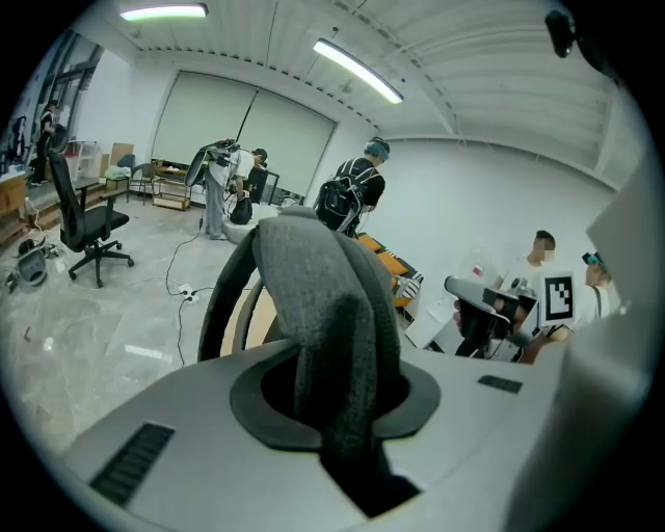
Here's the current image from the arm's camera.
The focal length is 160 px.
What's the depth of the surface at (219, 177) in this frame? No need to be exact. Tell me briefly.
I'd estimate 1.4 metres.
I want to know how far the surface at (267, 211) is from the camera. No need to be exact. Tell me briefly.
It's 2.3 metres away.
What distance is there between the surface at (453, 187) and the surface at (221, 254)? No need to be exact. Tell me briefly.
About 3.1 metres.
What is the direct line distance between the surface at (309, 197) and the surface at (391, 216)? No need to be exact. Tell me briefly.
Around 1.8 metres, point to point.
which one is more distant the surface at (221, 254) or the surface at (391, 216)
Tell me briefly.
The surface at (391, 216) is more distant.
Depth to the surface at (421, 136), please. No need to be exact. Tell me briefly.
Maybe 2.0 metres.
